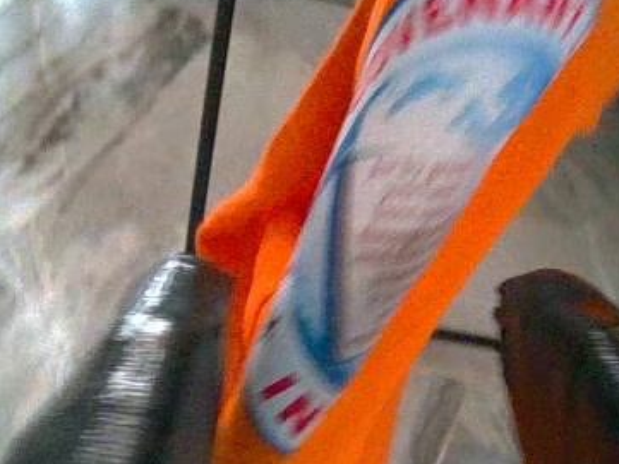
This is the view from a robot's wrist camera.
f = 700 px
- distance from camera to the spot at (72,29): 107.2 cm
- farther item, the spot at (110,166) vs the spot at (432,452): the spot at (110,166)
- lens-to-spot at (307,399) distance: 11.3 cm
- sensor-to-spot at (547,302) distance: 9.5 cm
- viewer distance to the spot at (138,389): 6.4 cm
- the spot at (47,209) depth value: 88.6 cm
